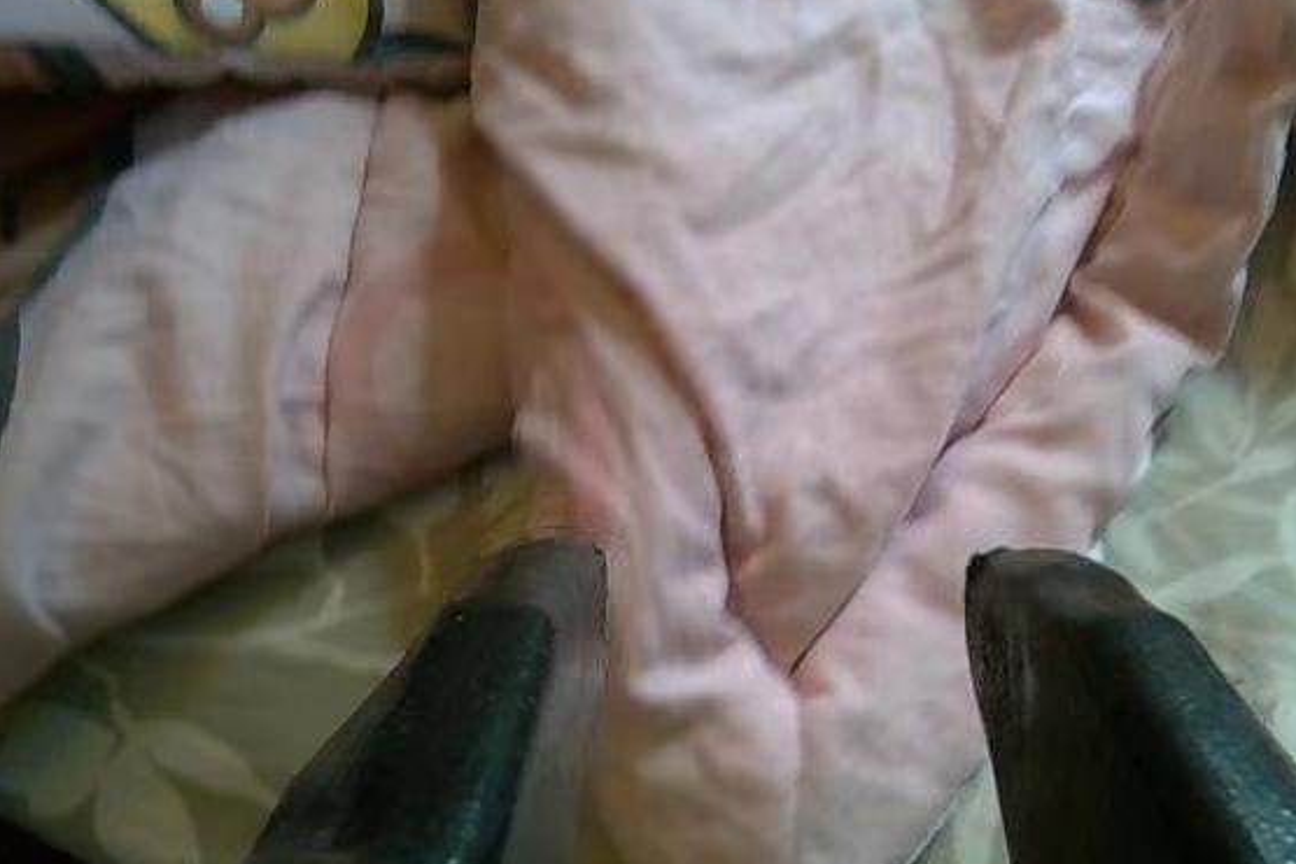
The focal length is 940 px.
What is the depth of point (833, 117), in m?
0.24
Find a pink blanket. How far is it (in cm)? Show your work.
Pixel: (830, 273)
Edges: (167, 133), (1110, 512)
Size in pixels = √((1110 − 167)² + (512 − 133)²) = 1016 px
Real size ≈ 26.2 cm
Distance from the camera = focal length × real size ÷ size in pixels = 940 × 26.2 ÷ 1016 = 24.2 cm
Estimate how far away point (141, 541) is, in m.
0.20
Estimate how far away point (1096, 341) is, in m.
0.26
